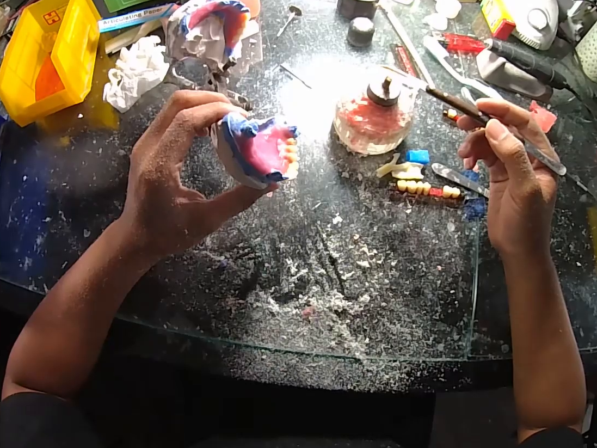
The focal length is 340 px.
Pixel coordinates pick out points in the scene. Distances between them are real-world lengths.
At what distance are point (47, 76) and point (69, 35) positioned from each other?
65mm

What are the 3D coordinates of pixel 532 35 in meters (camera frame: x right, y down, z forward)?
(0.360, -0.293, 0.360)

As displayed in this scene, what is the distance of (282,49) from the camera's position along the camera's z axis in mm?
348

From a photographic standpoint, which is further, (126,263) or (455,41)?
(455,41)

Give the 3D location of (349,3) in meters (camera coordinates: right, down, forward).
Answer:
(0.061, -0.267, 0.337)

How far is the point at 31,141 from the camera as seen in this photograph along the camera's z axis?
30.9 centimetres

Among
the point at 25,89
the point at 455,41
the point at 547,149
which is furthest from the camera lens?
the point at 455,41

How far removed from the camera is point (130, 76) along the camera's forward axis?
12.11 inches

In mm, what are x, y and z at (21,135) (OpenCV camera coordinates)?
(-358, -116, 310)

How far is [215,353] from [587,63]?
72.4 cm

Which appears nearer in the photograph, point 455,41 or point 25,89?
point 25,89

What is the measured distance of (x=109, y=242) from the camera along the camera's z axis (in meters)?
0.23

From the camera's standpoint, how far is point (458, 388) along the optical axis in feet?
0.91

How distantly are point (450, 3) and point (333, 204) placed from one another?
1.173 feet

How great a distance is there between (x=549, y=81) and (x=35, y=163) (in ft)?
2.18

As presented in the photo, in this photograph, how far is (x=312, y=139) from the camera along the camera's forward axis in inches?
12.74

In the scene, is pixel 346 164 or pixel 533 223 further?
pixel 346 164

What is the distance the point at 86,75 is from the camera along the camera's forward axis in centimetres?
32.2

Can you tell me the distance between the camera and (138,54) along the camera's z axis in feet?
1.03

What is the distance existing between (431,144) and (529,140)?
0.424 ft

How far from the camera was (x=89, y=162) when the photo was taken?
30.5cm

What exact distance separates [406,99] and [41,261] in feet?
1.34

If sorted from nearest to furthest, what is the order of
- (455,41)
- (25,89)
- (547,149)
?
(547,149)
(25,89)
(455,41)
